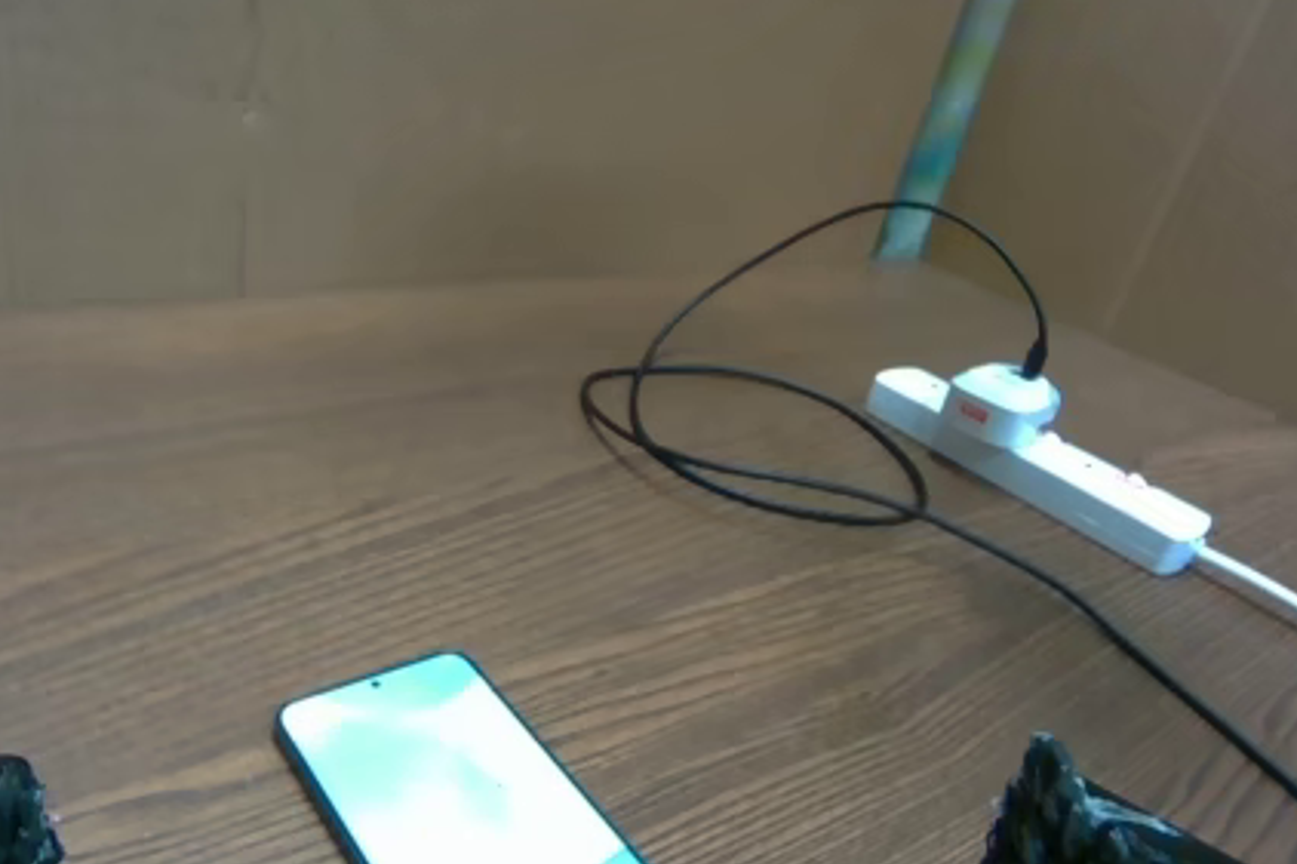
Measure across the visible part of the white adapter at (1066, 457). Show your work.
Physical size ≈ 20.2 cm
Endpoints: (903, 367), (1204, 534)
Size in pixels = √((1204 − 903)² + (534 − 367)²) = 344 px
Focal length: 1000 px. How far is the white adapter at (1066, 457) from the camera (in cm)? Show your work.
Distance from the camera = focal length × physical size / size in pixels = 1000 × 20.2 / 344 = 58.7 cm
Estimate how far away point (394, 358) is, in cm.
60.5
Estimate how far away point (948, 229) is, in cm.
103.9
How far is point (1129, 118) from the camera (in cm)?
88.0
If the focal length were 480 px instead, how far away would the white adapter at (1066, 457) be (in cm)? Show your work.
Distance from the camera = focal length × physical size / size in pixels = 480 × 20.2 / 344 = 28.2 cm
